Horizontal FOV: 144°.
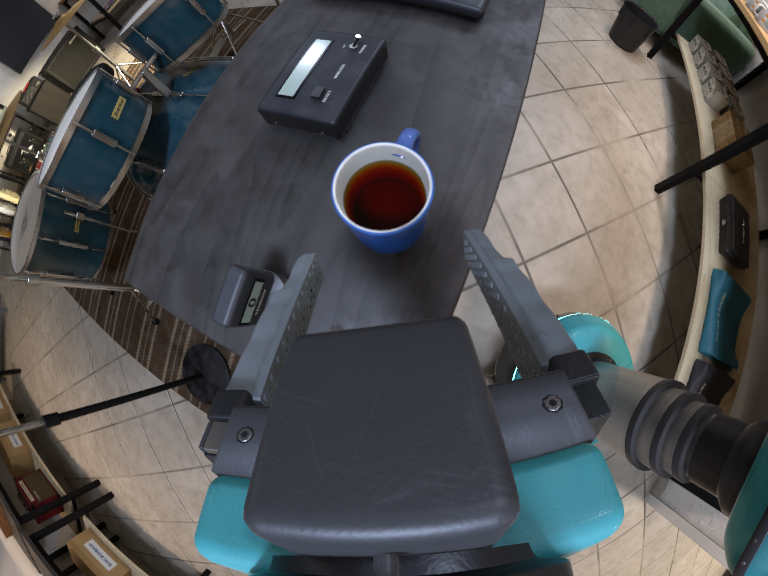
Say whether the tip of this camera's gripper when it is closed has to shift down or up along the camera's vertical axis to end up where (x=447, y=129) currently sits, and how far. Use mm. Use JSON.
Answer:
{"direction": "up", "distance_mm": 167}

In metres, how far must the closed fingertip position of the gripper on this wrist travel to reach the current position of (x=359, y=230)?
0.065

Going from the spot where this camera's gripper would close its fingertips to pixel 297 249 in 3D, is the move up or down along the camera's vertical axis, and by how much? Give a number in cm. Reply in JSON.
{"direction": "up", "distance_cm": 2.4}

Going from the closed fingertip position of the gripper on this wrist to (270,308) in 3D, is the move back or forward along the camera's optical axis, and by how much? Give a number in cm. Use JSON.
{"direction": "back", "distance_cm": 4.5}

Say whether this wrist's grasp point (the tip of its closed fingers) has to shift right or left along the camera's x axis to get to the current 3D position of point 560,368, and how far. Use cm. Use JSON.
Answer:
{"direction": "right", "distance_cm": 4.3}

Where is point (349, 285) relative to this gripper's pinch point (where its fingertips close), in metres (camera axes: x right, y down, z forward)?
(-0.040, 0.016, 0.150)

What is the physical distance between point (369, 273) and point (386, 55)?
283mm

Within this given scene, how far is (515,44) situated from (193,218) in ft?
1.707

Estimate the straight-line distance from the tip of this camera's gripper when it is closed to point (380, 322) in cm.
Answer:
15.6

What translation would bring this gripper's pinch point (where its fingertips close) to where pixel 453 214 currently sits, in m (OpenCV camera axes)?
(0.070, -0.060, 0.146)

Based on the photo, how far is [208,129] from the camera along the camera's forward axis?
1.141 ft

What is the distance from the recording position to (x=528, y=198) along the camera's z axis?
99.7cm

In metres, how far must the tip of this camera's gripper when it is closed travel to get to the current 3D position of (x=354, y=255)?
0.157

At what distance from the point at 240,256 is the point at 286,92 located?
0.201m

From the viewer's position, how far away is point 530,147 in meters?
1.007

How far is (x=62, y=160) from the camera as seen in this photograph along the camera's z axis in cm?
31.3

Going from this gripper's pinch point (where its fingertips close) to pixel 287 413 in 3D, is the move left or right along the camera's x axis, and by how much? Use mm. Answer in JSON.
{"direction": "left", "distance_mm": 17}

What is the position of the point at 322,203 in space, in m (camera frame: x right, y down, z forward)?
(-0.068, -0.094, 0.326)

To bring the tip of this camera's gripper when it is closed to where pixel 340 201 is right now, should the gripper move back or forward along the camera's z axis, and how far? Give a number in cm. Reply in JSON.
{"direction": "forward", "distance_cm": 7.3}

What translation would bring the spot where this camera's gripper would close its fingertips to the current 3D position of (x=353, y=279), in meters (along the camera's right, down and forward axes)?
(-0.036, 0.010, 0.150)
